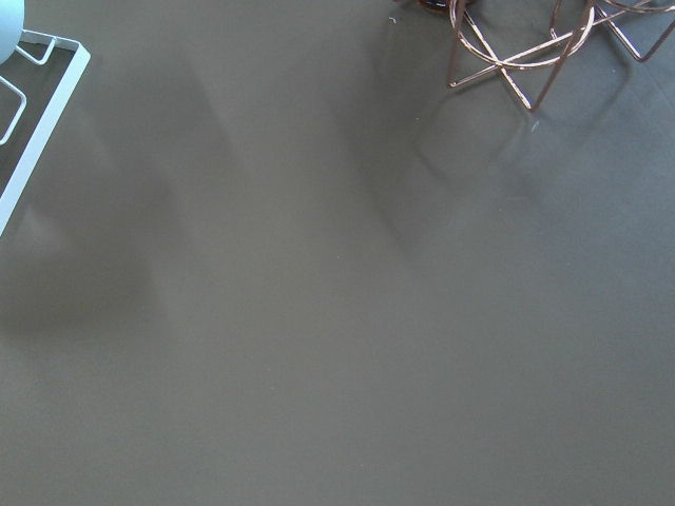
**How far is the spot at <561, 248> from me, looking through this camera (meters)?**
0.315 meters.

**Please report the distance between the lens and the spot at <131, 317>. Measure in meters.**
0.333 meters.

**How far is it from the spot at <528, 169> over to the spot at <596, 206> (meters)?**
0.049 meters.

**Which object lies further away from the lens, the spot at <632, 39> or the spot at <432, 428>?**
The spot at <632, 39>.

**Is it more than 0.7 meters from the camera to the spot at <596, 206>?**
No.

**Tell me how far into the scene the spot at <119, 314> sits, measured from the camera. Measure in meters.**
0.335 meters.

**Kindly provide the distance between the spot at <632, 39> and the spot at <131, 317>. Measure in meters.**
0.404 meters.

